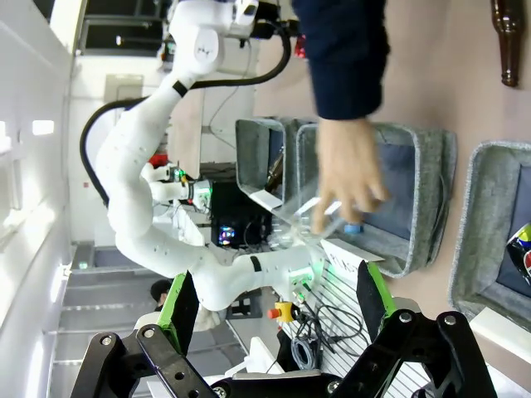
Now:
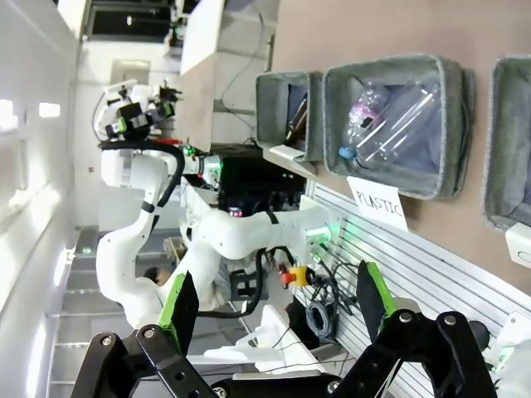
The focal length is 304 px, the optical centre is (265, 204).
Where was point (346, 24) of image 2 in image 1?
hidden
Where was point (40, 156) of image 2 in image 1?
[34, 174]
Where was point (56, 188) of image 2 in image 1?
[50, 205]
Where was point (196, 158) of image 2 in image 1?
[185, 184]
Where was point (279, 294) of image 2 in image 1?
hidden
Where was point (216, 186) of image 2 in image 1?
[206, 211]
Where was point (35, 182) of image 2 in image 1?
[29, 201]
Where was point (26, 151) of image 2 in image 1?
[20, 171]
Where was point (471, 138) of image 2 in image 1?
[448, 209]
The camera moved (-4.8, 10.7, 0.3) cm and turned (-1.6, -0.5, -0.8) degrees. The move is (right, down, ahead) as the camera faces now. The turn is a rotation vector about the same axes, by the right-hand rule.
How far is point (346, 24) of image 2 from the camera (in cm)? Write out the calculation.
In image 1: hidden, so can't triangulate
Estimated depth: about 64.9 cm
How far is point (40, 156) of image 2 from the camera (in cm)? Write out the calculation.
In image 1: (34, 174)
Lens distortion: too large to triangulate
Estimated depth: about 316.4 cm
